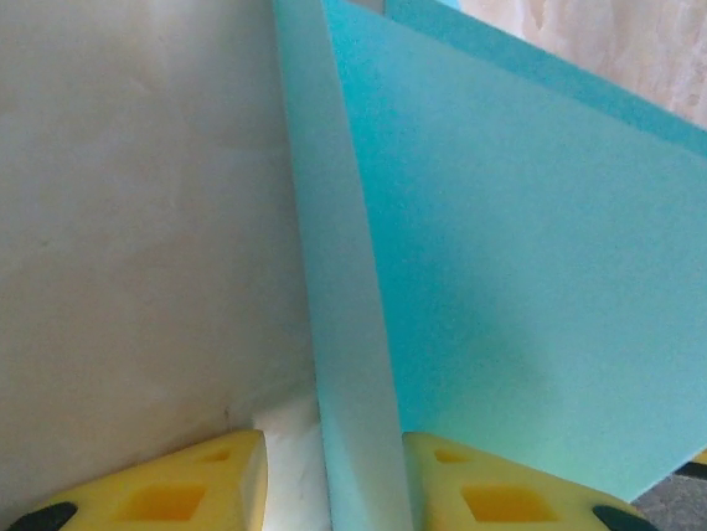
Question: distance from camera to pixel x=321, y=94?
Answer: Close to 7.4cm.

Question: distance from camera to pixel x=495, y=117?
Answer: Close to 9.6cm.

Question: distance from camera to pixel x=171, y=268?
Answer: Close to 7.1cm.

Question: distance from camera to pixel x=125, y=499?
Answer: Close to 6.4cm.

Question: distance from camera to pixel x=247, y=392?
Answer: Close to 9.0cm.

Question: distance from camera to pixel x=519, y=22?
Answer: Close to 13.6cm.

